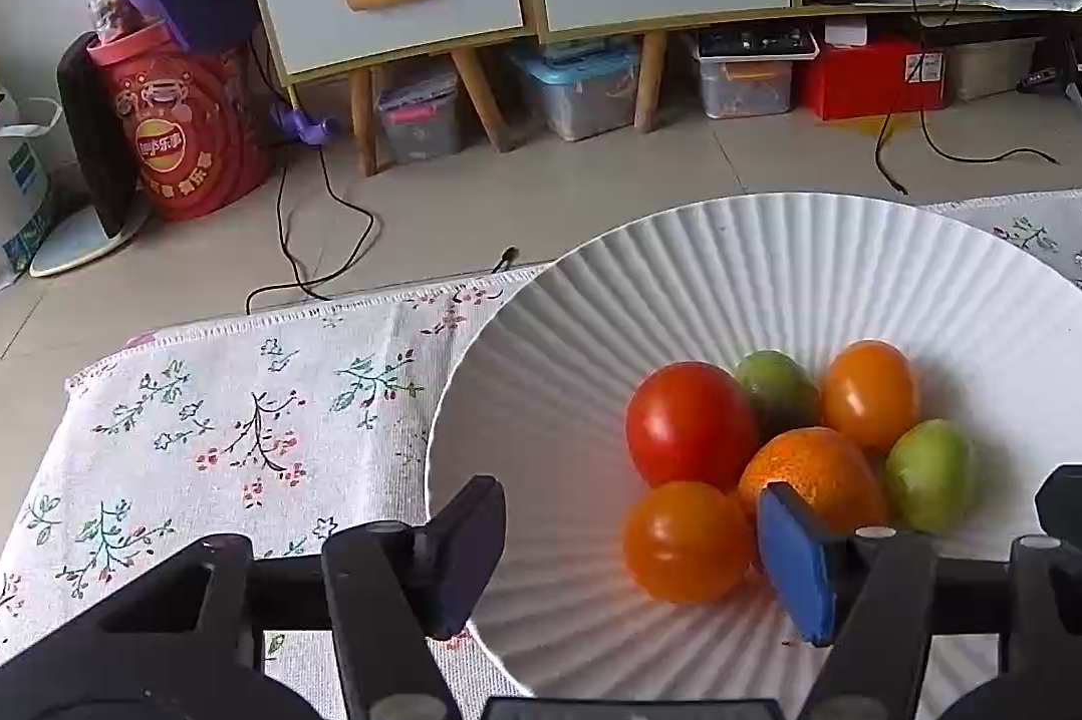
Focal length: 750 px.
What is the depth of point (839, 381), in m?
0.209
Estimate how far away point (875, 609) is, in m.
0.080
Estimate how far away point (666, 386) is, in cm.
19.4
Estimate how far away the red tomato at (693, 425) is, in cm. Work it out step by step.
Physical span ~ 3.4 cm
Endpoints: (626, 422), (756, 429)
Span in the image = sqrt((756 - 626)**2 + (429 - 422)**2) = 130 px
Distance = focal length * physical span / span in the image = 750 * 3.4 / 130 = 19.6 cm
